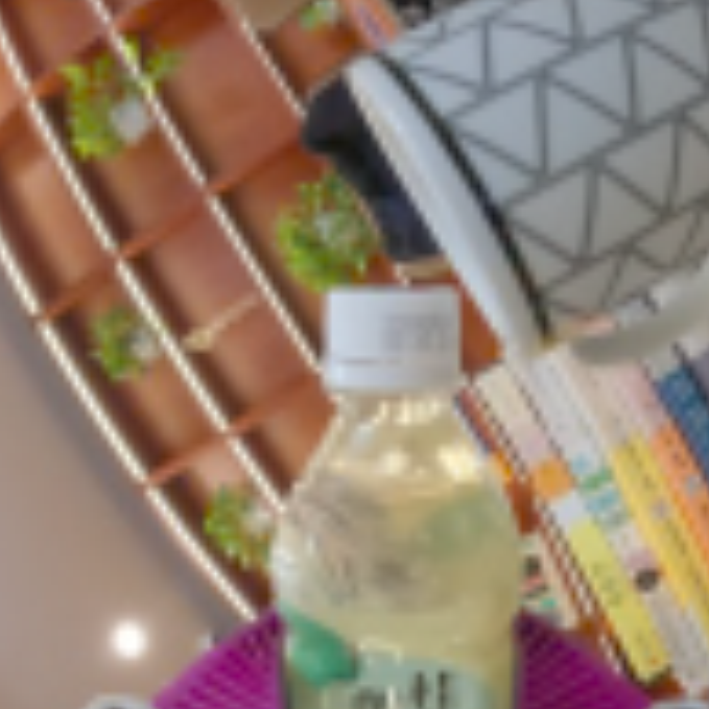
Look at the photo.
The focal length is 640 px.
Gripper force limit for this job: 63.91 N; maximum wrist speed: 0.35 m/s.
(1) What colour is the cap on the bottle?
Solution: The cap is white.
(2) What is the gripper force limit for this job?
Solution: The gripper force limit is 63.91 N.
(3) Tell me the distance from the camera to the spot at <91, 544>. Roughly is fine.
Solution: 228 cm.
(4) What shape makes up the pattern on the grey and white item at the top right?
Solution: The pattern is made up of triangles.
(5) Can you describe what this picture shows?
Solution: A tilted view shows a clear bottle of pale liquid between purple gripper fingers, with books, a patterned grey and white item and shelves of green plants behind it.
